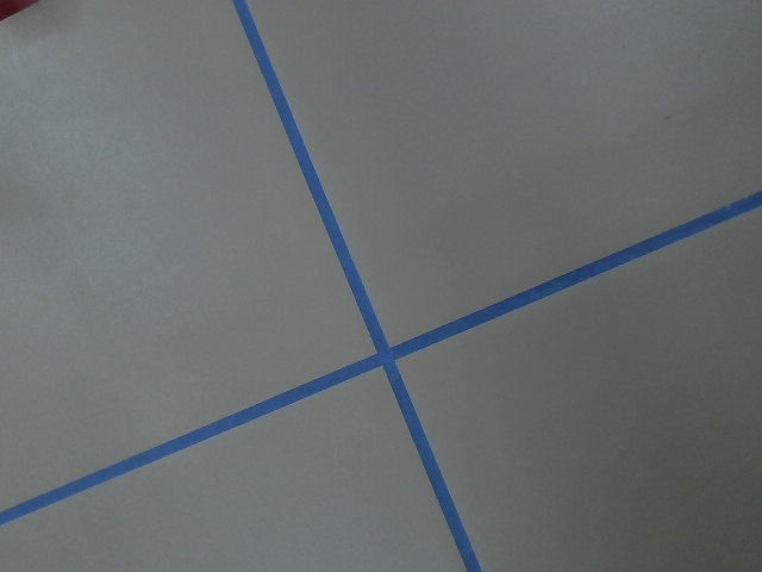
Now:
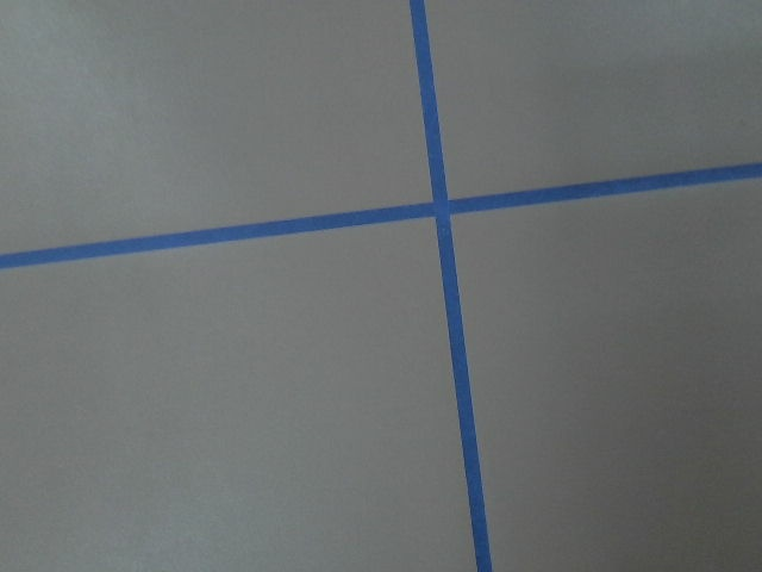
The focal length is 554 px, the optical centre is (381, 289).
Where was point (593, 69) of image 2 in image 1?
[480, 199]
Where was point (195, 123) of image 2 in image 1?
[162, 343]
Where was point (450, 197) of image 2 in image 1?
[391, 345]
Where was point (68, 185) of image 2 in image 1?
[74, 423]
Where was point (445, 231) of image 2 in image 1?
[395, 376]
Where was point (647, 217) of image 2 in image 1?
[567, 314]
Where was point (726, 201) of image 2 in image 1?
[635, 279]
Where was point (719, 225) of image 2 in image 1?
[636, 303]
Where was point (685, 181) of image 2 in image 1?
[591, 272]
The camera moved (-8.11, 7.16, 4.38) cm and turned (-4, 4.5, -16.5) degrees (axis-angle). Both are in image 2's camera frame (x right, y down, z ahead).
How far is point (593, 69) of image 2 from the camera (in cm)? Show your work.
Same point in image 1: (480, 199)
Lens distortion: small
With the camera's turn undone = (480, 199) rotated by (4, -4.5, 16.5) degrees = (464, 187)
Disparity in x = 464 - 593 = -129 px
Pixels from centre = 464 - 381 = 83 px
Depth = (focal length · move right - pixels from centre · move ahead) / disparity = (554 · (-8.11) - 83 · 4.38) / (-129) = (-4492.94 - 363.54) / (-129) = -4856.48 / (-129) = 37.6 cm
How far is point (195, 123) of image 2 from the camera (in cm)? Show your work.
Same point in image 1: (162, 343)
Lens distortion: small
With the camera's turn undone = (162, 343) rotated by (4, -4.5, 16.5) degrees = (110, 233)
Disparity in y = 233 - 123 = 110 px
Pixels from centre = 233 - 289 = -56 px
Depth = (focal length · move down - pixels from centre · move ahead) / disparity = (554 · 7.16 - (-56) · 4.38) / 110 = (3966.64 - (-245.28)) / 110 = 4211.92 / 110 = 38.3 cm
